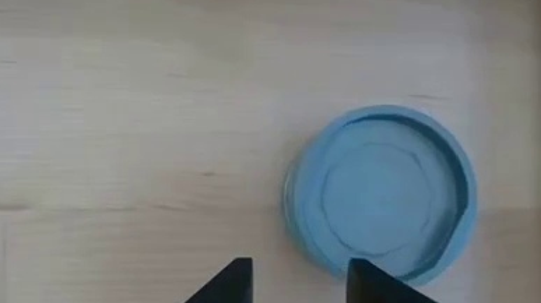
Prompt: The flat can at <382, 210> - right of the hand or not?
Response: yes

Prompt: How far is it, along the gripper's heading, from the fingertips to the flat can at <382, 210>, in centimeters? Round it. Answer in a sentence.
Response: Depth-wise, along the approach, the flat can at <382, 210> lies in front of the fingers by 6 cm.

